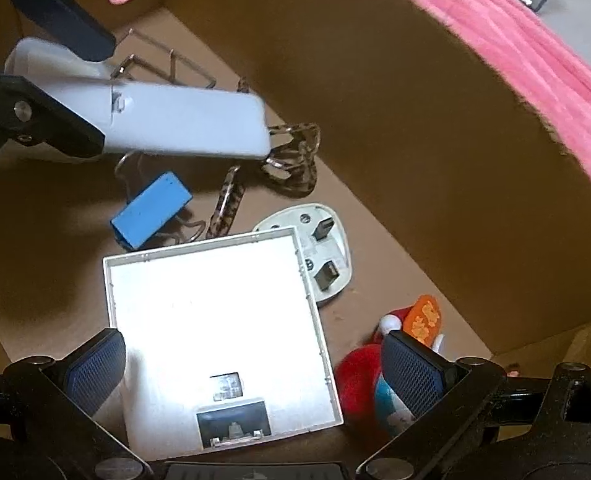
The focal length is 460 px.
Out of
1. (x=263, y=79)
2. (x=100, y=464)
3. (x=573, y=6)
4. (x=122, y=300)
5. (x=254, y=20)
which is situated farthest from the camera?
(x=573, y=6)

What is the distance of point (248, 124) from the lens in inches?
8.96

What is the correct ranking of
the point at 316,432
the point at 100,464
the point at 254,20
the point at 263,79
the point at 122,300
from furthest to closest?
the point at 263,79 → the point at 254,20 → the point at 316,432 → the point at 122,300 → the point at 100,464

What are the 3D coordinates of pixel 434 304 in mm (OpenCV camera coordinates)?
(67, 31, 214)

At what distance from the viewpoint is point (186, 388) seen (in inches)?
6.98

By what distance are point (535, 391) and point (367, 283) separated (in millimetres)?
163

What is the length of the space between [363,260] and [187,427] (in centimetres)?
12.9

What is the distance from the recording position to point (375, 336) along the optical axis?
21.4 centimetres

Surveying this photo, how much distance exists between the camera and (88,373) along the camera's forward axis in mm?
101

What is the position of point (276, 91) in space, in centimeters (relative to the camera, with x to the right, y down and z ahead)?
(-1.0, -8.7, 26.1)

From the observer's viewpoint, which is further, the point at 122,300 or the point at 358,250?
the point at 358,250

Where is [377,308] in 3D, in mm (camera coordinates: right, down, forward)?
(44, 36, 243)

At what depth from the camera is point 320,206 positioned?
23.8 centimetres

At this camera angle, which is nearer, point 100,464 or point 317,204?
point 100,464

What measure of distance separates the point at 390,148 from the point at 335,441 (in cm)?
14.4

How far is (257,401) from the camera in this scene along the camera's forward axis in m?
0.18

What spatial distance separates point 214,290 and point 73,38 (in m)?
0.12

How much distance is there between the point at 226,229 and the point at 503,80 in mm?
151

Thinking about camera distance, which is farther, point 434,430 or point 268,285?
point 268,285

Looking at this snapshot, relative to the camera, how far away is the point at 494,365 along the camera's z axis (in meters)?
0.09

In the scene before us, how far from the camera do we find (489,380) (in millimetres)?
86

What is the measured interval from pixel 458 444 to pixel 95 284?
0.20 m

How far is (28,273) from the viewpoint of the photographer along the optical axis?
0.695ft
